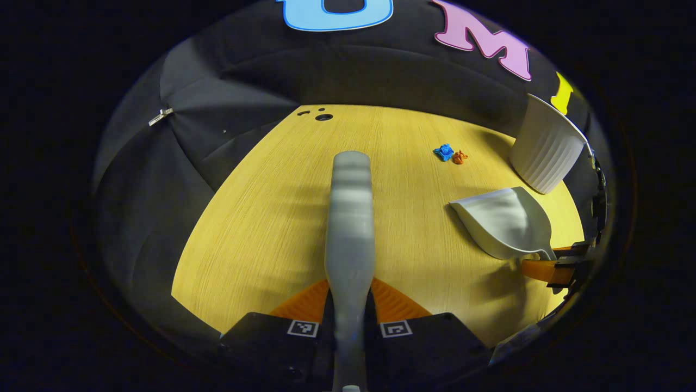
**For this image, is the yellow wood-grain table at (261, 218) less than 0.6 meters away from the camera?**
yep

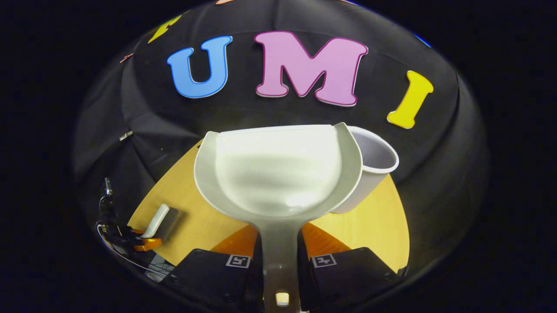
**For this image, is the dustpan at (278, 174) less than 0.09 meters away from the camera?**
nope

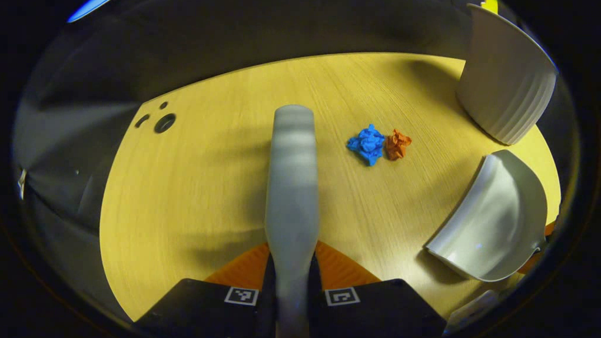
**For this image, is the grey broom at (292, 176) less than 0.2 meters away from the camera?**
yep

